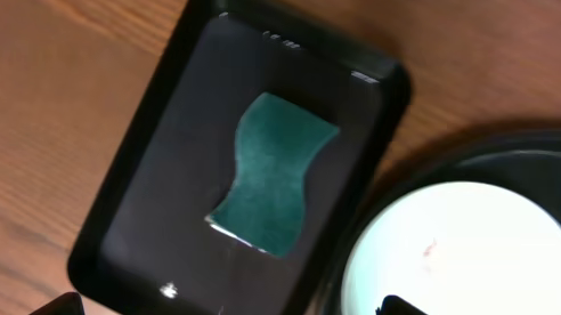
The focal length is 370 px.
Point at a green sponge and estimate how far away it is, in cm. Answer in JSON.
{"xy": [282, 135], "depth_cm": 29.1}
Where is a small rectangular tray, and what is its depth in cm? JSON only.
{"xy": [219, 296], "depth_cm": 32.7}
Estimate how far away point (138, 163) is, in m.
0.328
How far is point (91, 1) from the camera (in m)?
0.331
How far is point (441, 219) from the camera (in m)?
0.305
